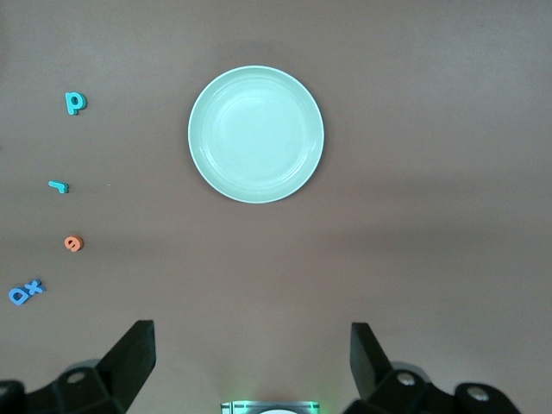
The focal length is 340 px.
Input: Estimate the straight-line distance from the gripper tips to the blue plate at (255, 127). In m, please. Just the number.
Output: 0.387
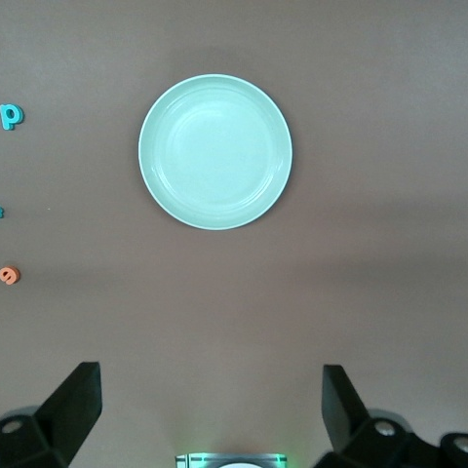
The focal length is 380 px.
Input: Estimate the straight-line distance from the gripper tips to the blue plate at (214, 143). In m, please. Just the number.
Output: 0.387
